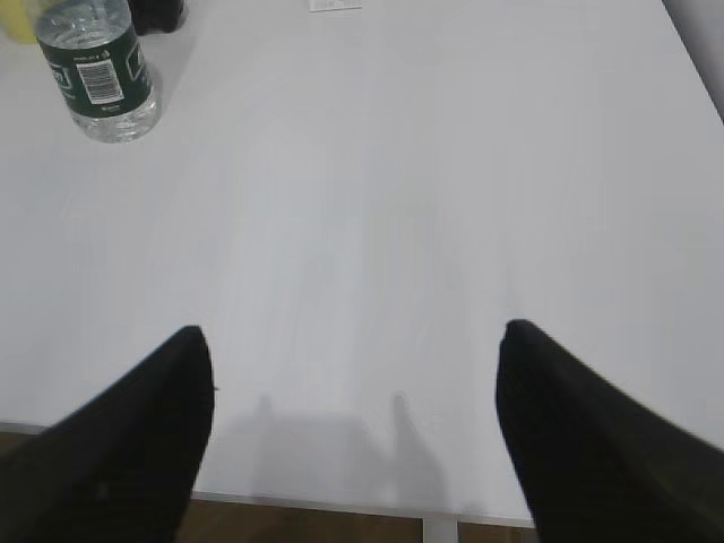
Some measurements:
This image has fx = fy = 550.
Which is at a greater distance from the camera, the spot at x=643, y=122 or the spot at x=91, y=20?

The spot at x=643, y=122.

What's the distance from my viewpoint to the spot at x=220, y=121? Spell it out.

Fifteen inches.

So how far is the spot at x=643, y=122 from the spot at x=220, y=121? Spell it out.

Twelve inches.

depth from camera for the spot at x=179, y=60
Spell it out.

Seventeen inches.

